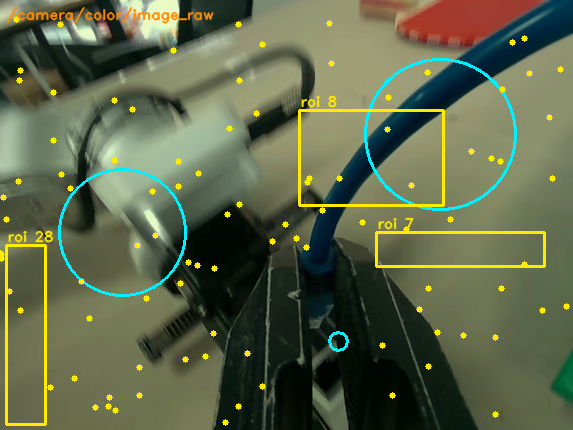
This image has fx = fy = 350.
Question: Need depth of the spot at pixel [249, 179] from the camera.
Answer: 14.7 centimeters

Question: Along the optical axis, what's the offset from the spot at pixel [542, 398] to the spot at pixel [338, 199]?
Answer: -5.7 centimeters

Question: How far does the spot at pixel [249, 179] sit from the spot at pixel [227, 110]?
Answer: 2.8 centimeters

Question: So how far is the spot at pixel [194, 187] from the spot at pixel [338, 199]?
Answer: 7.3 centimeters

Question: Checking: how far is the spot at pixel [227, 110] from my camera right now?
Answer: 13.7 centimeters

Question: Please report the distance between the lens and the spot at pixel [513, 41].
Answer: 5.5 centimeters

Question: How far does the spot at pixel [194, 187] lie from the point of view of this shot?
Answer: 13.1 centimeters

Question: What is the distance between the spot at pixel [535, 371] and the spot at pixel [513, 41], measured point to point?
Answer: 13.5 centimeters

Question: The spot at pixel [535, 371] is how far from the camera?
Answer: 13.6 centimeters

